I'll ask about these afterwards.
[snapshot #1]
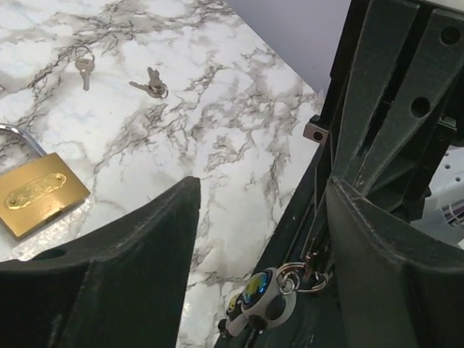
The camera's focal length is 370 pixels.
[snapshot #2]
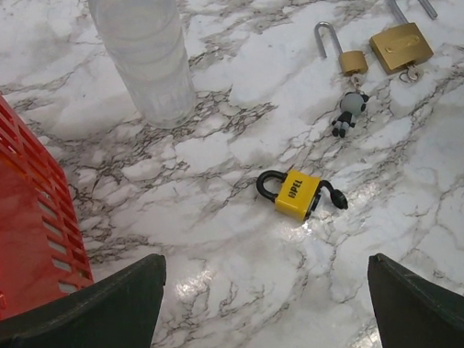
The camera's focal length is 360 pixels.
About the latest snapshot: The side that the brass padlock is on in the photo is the right.
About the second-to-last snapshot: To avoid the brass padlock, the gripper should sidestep right.
